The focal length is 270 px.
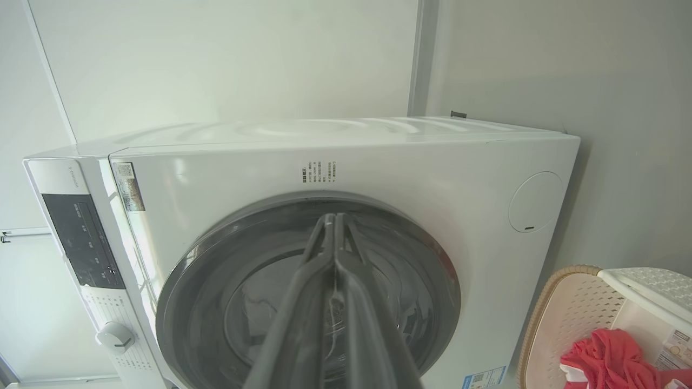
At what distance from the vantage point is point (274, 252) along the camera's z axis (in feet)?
1.357

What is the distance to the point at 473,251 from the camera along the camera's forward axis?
480 millimetres

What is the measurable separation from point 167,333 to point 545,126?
778 millimetres

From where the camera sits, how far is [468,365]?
0.596 meters

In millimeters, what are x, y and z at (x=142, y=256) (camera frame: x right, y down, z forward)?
(-306, 63, 401)

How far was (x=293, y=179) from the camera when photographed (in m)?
0.386

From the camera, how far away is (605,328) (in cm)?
38.9

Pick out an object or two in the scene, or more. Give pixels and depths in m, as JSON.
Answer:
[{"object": "basket", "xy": [567, 319], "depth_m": 0.392}]

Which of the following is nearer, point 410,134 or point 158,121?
point 410,134

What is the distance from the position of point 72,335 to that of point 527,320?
1.620 meters

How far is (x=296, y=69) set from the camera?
87.5 cm

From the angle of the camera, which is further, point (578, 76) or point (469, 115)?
point (469, 115)

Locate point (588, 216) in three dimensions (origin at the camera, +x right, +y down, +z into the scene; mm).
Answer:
(421, 3, 455)

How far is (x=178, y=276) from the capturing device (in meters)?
0.386

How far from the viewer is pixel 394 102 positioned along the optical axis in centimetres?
98.4

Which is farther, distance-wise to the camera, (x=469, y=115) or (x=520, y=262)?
(x=469, y=115)

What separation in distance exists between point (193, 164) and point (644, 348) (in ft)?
2.194

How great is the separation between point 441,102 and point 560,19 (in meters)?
0.449
